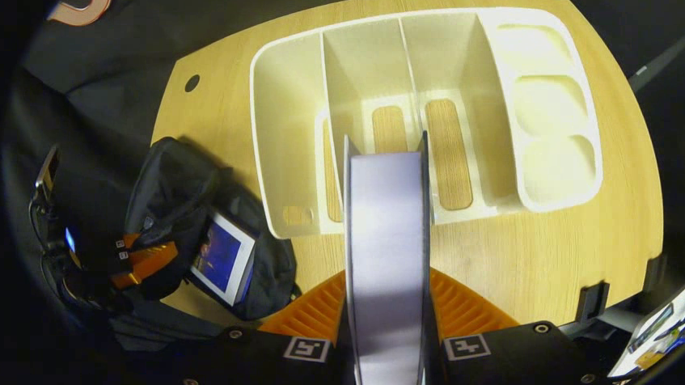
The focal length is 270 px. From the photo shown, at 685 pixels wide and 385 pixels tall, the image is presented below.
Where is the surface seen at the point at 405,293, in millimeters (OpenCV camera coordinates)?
(29, 57, 117)

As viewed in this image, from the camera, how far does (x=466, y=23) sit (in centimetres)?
18.3

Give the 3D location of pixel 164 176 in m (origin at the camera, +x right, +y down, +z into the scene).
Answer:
(-0.332, -0.022, 0.396)

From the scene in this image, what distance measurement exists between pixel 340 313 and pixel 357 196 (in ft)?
0.216

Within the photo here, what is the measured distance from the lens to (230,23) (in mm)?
442

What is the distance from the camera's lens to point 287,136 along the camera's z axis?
32.4cm

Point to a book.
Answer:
[386,274]

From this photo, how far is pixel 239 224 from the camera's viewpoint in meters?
0.402

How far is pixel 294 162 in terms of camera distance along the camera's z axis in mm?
341

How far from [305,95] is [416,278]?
320 mm

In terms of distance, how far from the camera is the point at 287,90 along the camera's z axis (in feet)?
1.021

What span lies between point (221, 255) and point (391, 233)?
0.371 meters

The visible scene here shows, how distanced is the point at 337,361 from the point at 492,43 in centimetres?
27.5

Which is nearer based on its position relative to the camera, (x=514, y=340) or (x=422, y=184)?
(x=514, y=340)

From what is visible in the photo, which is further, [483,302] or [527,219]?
[527,219]

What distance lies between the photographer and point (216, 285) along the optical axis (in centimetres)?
40.5

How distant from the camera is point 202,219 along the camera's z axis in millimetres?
389

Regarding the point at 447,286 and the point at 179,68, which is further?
the point at 179,68
